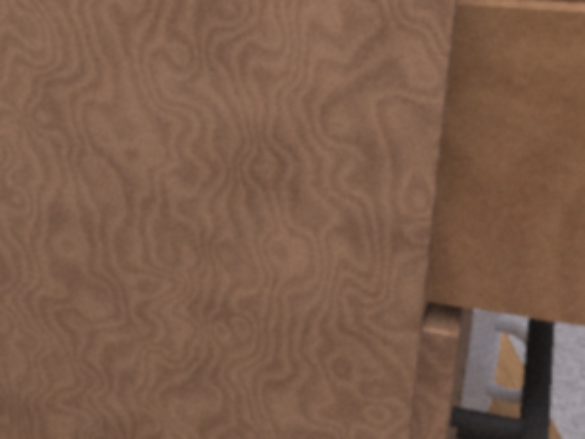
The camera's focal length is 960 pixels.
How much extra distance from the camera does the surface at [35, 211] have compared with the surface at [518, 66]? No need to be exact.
roughly 5 cm
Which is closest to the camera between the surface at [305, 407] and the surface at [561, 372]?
the surface at [305, 407]
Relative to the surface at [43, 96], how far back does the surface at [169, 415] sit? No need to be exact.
roughly 5 cm
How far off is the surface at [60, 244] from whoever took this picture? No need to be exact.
roughly 33 cm
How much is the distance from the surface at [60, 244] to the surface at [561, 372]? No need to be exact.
roughly 192 cm
